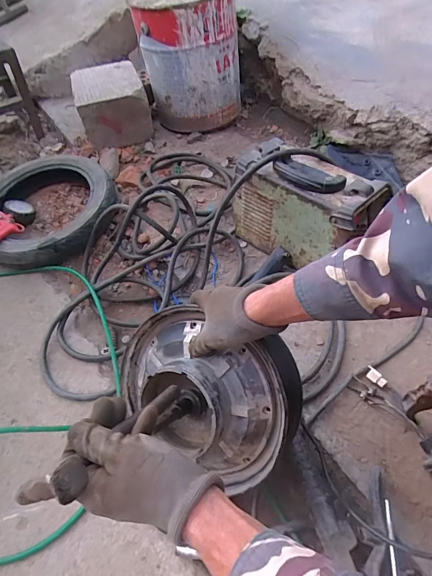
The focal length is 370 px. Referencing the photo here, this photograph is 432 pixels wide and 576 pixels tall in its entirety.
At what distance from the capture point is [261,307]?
0.393 metres

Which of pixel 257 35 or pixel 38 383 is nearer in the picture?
pixel 38 383

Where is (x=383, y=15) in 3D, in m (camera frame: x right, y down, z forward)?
(0.440, -0.718, 0.985)

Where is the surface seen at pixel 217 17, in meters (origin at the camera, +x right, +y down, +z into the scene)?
(0.002, -0.658, 0.909)

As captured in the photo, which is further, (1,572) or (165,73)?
(165,73)

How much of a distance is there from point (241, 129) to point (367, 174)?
0.408m

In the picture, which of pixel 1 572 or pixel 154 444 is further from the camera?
pixel 1 572

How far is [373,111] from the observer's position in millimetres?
880

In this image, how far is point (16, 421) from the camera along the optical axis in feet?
2.115

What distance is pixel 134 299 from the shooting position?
0.781 m

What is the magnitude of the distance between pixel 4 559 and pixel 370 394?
598mm

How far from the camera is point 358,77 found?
0.910 meters

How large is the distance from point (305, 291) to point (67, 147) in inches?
40.59

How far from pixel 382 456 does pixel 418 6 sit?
3.536ft

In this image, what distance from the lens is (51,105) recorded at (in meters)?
1.276

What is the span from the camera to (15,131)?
1.267 metres

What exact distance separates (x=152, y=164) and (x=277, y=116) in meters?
0.404

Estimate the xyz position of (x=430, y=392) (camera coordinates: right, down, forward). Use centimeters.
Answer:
(28.9, 14.1, 50.5)

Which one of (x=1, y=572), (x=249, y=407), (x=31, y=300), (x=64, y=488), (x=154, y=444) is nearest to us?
(x=64, y=488)

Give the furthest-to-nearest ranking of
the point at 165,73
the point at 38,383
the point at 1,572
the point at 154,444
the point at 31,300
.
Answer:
the point at 165,73, the point at 31,300, the point at 38,383, the point at 1,572, the point at 154,444

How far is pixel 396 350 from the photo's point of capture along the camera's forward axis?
26.37 inches

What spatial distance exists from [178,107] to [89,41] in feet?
1.617

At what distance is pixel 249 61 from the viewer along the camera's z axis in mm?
1141
